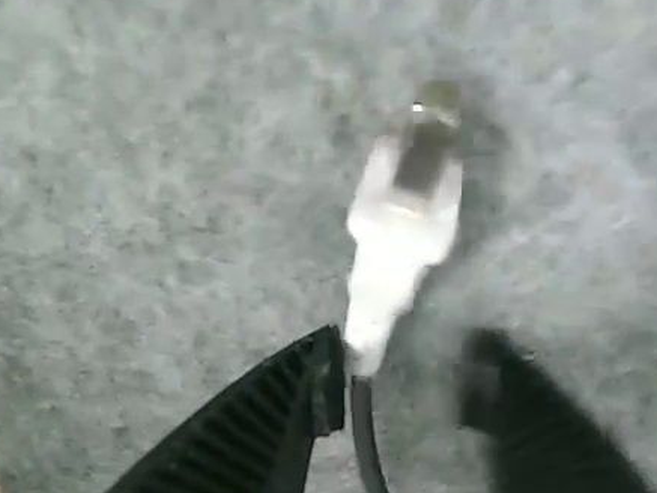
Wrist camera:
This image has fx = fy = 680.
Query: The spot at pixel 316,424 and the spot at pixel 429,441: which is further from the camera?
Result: spot at pixel 429,441
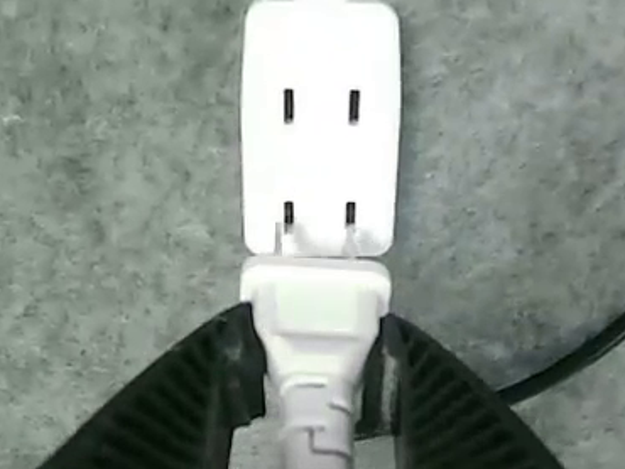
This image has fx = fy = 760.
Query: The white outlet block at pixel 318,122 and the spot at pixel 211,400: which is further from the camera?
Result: white outlet block at pixel 318,122
